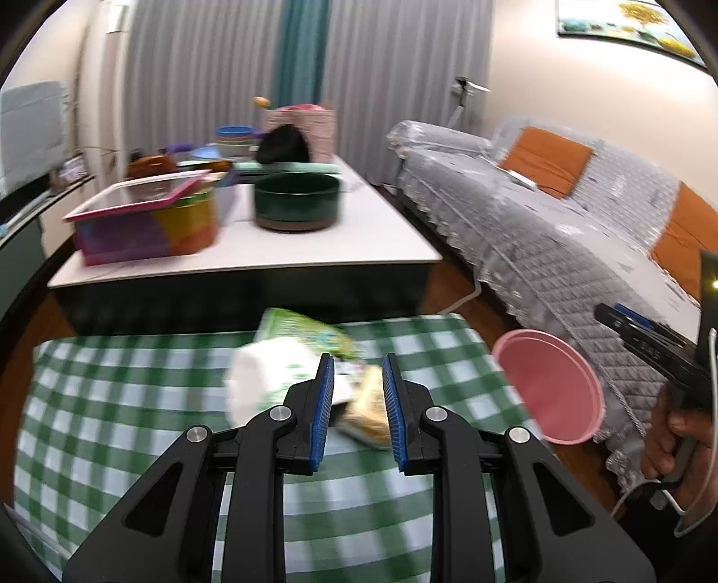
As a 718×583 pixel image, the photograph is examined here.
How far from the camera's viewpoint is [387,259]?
33.7 cm

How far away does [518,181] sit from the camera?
1114 mm

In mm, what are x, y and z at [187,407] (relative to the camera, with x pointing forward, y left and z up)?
(240, 188, -126)

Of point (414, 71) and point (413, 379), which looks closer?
point (413, 379)

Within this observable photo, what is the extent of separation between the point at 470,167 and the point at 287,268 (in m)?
1.203

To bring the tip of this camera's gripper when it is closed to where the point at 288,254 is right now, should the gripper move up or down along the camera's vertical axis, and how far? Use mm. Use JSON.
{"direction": "up", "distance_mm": 81}

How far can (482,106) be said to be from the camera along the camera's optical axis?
71.56 inches

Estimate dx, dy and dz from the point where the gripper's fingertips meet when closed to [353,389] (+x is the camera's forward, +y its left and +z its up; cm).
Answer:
(12.3, 0.5, -5.8)

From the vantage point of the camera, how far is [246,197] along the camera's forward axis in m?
0.485

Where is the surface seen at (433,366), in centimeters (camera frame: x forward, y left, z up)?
(33.4, -9.5, -9.5)

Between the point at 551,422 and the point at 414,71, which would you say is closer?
the point at 551,422

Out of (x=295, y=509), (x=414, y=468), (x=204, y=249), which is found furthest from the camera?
(x=204, y=249)

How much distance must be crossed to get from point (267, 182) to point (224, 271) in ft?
0.622

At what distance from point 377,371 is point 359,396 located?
0.038 meters

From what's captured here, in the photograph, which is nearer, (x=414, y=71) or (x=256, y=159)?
(x=256, y=159)

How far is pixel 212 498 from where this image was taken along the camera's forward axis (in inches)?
2.02

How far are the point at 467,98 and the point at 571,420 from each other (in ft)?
7.327

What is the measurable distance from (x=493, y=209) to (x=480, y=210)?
0.077 meters

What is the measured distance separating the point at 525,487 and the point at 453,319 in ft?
1.259

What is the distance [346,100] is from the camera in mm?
1690

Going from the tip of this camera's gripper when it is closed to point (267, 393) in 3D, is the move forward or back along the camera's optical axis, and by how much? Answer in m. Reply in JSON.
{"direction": "forward", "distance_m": 0.077}

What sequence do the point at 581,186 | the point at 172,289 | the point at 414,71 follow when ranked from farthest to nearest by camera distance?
the point at 414,71 → the point at 581,186 → the point at 172,289

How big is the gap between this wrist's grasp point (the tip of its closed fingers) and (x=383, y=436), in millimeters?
140

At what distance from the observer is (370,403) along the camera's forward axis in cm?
24.5

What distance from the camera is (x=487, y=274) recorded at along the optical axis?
37.32 inches

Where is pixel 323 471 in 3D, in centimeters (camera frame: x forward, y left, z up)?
(21.6, 3.3, -16.6)

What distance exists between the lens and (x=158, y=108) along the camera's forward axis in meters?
1.270
